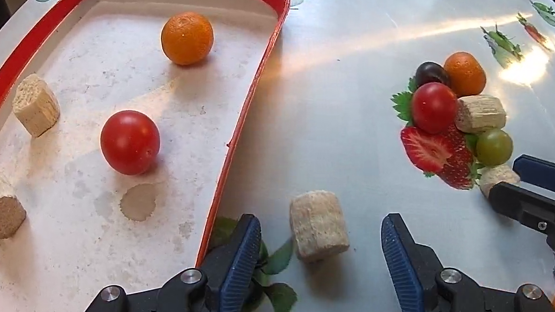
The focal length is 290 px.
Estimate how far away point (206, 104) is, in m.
0.159
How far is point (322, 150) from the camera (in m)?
0.161
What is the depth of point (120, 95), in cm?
14.9
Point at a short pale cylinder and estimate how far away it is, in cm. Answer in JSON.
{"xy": [318, 226], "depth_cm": 11.6}
